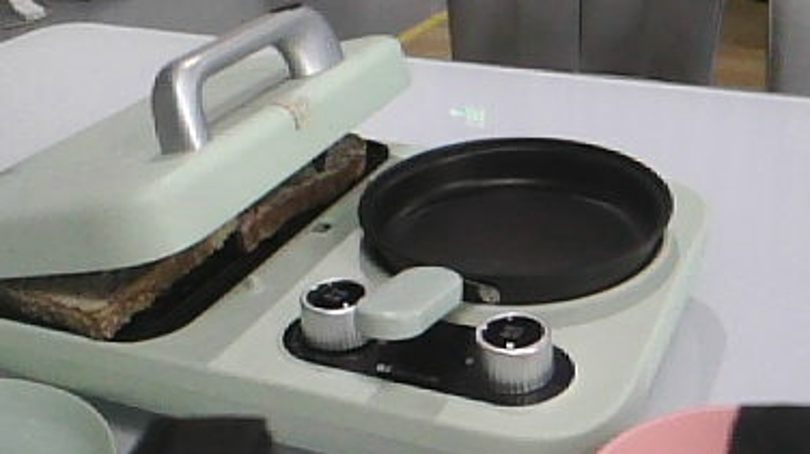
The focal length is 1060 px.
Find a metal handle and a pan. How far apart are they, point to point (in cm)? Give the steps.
Metal handle: pixel (298, 29), depth ≈ 55.7 cm
Pan: pixel (537, 218), depth ≈ 58.3 cm
Gap in the image plane ≈ 16.2 cm
Depth gap = 58.3 - 55.7 = 2.6 cm
Total distance = sqrt(gap in the image plane^2 + depth gap^2) = sqrt(16.2^2 + 2.6^2) = 16.4 cm
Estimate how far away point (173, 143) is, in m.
0.48
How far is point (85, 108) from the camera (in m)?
0.94
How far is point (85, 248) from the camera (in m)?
0.46
